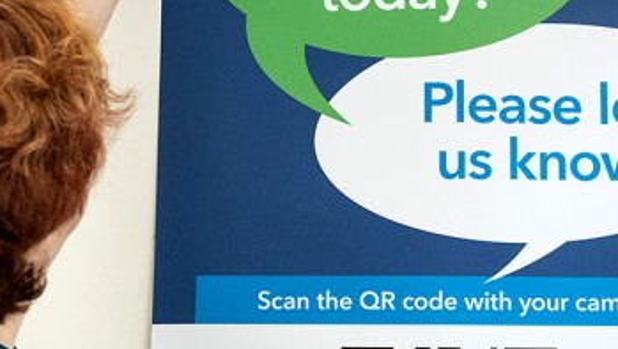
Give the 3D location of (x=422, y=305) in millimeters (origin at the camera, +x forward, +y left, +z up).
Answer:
(1492, -143, -166)

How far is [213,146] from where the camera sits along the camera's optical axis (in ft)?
5.15

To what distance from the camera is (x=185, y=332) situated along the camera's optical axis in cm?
154

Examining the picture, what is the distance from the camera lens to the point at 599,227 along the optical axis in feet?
4.82

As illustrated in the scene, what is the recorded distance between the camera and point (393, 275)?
151 cm

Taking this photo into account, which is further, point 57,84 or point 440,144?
point 440,144

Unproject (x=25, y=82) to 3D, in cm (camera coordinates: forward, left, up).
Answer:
(100, 23, 7)

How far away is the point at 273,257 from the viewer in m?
1.53

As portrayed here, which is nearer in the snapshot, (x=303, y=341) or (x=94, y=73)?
(x=94, y=73)

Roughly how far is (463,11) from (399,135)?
181 mm

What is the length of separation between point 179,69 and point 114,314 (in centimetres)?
33

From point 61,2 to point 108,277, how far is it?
0.56m

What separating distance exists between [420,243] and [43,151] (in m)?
0.63

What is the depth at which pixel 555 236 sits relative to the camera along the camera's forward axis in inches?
58.2

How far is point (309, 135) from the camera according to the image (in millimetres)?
1548

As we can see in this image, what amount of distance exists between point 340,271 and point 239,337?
15 centimetres

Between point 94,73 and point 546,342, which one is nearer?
point 94,73

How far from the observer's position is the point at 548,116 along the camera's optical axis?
150 cm

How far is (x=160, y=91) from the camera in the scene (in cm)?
159

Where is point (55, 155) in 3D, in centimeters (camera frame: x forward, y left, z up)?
(101, 20, 2)

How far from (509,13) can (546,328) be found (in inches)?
16.0
